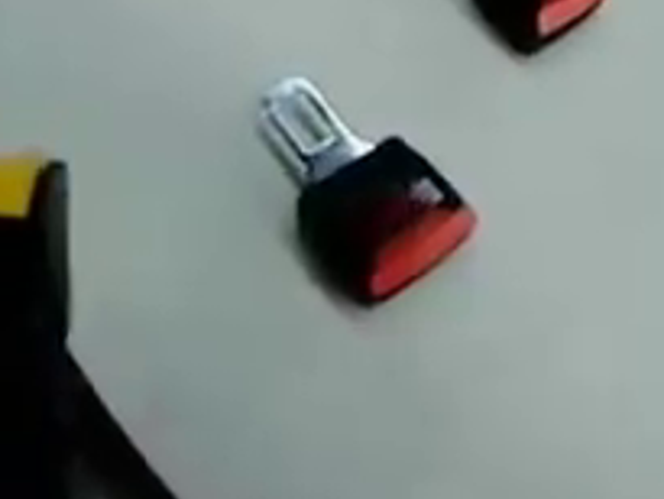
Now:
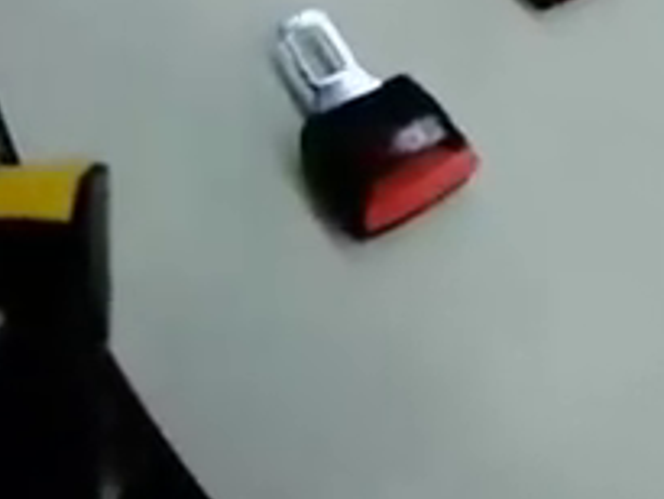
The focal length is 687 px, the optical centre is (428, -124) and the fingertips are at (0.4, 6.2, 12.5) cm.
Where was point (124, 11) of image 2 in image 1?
[103, 88]
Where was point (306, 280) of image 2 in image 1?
[314, 348]
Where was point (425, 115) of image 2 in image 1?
[421, 177]
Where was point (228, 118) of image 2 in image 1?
[221, 192]
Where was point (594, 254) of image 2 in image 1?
[602, 296]
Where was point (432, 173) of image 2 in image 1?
[432, 235]
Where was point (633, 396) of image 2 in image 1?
[654, 427]
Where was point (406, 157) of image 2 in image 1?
[405, 221]
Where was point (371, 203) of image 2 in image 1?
[375, 269]
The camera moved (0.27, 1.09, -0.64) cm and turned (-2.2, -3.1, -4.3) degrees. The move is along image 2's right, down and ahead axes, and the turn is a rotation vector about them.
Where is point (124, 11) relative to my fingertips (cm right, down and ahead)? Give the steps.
Match in image 1: (103, 88)
Lens distortion: too large to triangulate
Depth by eye ≈ 25.9 cm
Right of the camera ≈ -12.5 cm
Down from the camera ≈ 5.5 cm
From the fingertips = (right, down, depth) − fingertips = (-12.5, 5.5, 25.9) − (0.4, 6.2, 12.5) = (-12.9, -0.7, 13.4) cm
Is that point where the fingertips would close? no
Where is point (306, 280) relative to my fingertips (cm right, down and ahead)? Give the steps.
Match in image 1: (314, 348)
Lens distortion: too large to triangulate
Depth by eye ≈ 20.4 cm
Right of the camera ≈ -4.2 cm
Down from the camera ≈ 13.9 cm
From the fingertips = (right, down, depth) − fingertips = (-4.2, 13.9, 20.4) − (0.4, 6.2, 12.5) = (-4.6, 7.7, 7.9) cm
Is that point where the fingertips would close? no
